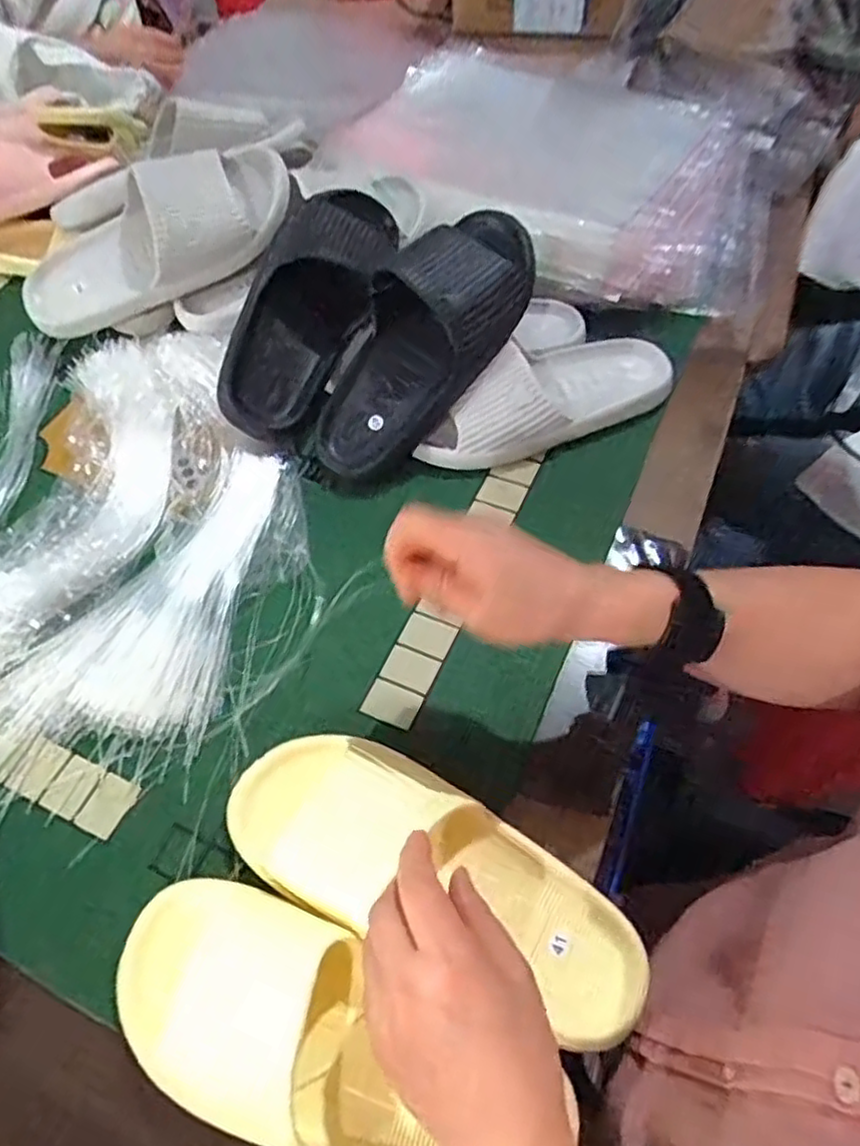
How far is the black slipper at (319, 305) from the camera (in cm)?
65.1
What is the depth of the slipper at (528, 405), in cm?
65.2
